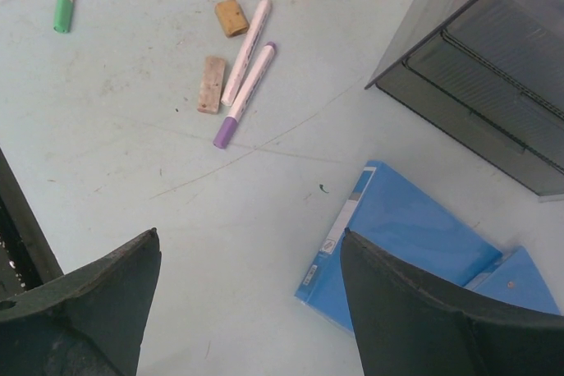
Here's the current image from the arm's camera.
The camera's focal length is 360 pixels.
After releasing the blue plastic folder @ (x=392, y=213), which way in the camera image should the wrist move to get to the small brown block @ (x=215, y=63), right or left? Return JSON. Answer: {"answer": "left"}
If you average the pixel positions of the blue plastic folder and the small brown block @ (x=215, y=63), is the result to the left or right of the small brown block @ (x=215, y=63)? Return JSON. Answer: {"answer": "right"}
